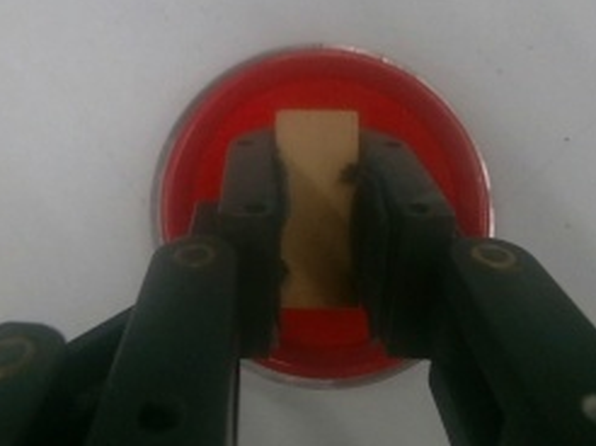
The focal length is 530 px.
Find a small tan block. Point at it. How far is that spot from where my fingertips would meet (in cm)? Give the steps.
Where the fingertips would meet: pixel (312, 190), depth ~ 11.2 cm
Small tan block: pixel (316, 199), depth ~ 9.7 cm
Ahead = object depth - fingertip depth = 9.7 - 11.2 = -1.5 cm
Right of the fingertips ~ 0.0 cm
Down from the fingertips ~ 0.1 cm
Distance = sqrt(ahead**2 + right**2 + down**2) = sqrt((-1.5)**2 + 0.0**2 + 0.1**2) = 1.5 cm
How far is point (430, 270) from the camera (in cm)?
7.6
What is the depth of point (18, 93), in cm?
13.9
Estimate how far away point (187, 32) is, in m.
0.143
